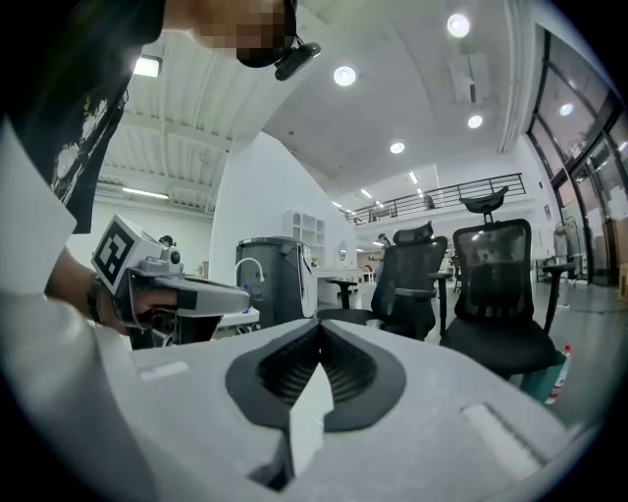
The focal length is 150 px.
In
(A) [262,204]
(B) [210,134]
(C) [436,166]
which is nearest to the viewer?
(B) [210,134]

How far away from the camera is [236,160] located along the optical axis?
149.6cm

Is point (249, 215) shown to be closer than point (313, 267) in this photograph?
Yes

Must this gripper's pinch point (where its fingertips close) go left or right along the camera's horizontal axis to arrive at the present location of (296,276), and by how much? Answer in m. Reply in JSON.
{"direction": "left", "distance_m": 0.186}

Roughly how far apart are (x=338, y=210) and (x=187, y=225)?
454.2cm

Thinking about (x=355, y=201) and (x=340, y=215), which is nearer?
(x=340, y=215)

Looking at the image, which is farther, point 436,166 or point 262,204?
point 436,166

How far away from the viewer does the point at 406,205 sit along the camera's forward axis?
555.3 cm

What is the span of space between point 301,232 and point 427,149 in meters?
5.95

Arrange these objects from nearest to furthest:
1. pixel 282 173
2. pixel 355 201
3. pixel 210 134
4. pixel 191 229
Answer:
pixel 210 134 → pixel 282 173 → pixel 191 229 → pixel 355 201

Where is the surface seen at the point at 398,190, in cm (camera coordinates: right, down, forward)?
(441.7, -304.6, 715.3)

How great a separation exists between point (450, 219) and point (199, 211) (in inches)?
317.60

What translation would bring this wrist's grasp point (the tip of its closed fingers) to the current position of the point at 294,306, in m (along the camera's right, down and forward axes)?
(-0.202, 0.513, 1.247)

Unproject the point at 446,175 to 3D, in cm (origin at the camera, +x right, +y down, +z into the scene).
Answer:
(514.6, -286.0, 442.5)

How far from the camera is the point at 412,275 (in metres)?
0.91

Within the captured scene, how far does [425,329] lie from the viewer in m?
0.62

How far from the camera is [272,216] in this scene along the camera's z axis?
2745 millimetres

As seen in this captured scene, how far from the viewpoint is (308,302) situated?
1522 millimetres

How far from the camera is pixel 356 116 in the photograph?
3.81 m

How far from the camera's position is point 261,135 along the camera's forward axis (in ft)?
8.72

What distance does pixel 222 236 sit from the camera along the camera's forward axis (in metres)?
1.37

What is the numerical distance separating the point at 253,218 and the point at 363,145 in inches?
205.76

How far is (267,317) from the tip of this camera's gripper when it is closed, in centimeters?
131.8

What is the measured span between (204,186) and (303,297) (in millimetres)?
3485

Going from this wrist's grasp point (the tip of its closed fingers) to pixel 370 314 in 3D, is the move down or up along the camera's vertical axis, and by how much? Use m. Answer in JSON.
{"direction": "down", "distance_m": 0.440}

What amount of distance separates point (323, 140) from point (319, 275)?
5.13 m

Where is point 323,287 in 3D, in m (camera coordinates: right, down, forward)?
(0.136, 0.854, 3.055)
